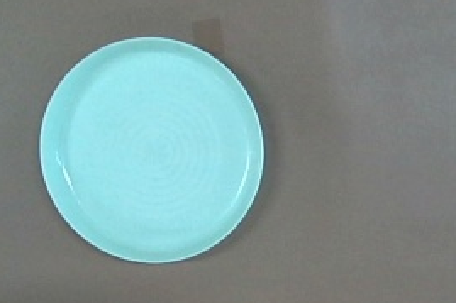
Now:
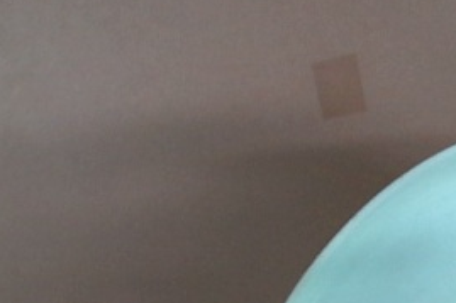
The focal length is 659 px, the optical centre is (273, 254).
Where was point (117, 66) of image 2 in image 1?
[58, 11]
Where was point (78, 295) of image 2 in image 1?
[6, 177]
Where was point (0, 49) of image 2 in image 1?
out of view
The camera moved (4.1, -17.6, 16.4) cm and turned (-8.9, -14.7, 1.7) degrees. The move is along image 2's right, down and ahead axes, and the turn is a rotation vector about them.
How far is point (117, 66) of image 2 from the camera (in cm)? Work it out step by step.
Match in image 1: (58, 11)
Lens distortion: small
Corrected for the turn = (58, 11) rotated by (8.9, 14.7, -1.7) degrees = (217, -93)
Disparity in y = -93 − 66 = -159 px
Pixels from centre = -93 − 254 = -347 px
Depth = (focal length × move down − pixels from centre × move ahead) ÷ disparity = (659 × (-17.6) − (-347) × 16.4) ÷ (-159) = (-11598.4 − (-5690.8)) ÷ (-159) = -5907.6 ÷ (-159) = 37.2 cm
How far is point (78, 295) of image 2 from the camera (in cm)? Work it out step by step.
Match in image 1: (6, 177)
Lens distortion: small
Corrected for the turn = (6, 177) rotated by (8.9, 14.7, -1.7) degrees = (180, 84)
Disparity in y = 84 − 295 = -211 px
Pixels from centre = 84 − 254 = -170 px
Depth = (focal length × move down − pixels from centre × move ahead) ÷ disparity = (659 × (-17.6) − (-170) × 16.4) ÷ (-211) = (-11598.4 − (-2788)) ÷ (-211) = -8810.4 ÷ (-211) = 41.8 cm
